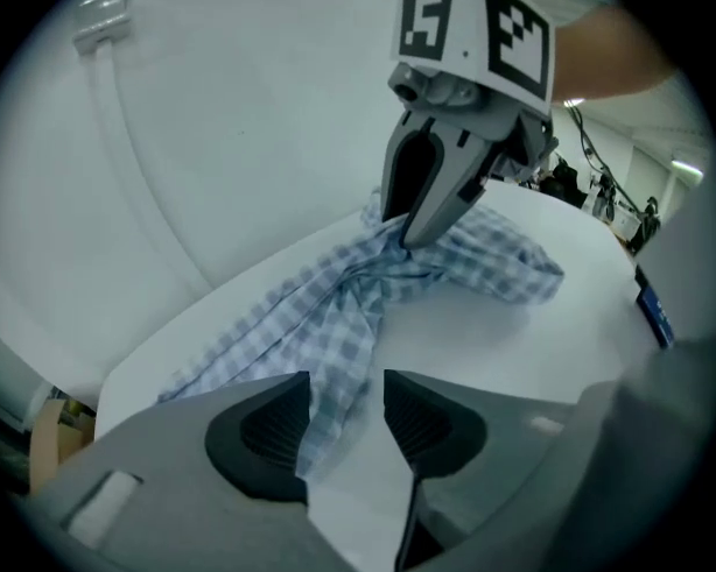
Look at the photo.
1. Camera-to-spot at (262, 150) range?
Approximately 241 millimeters
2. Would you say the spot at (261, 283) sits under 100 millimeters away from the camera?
No
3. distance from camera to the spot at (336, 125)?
Approximately 324 millimeters
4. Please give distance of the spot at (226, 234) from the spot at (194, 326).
Approximately 163 millimeters
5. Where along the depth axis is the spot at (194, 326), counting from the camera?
Approximately 180 millimeters
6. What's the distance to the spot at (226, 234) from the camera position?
Approximately 254 millimeters
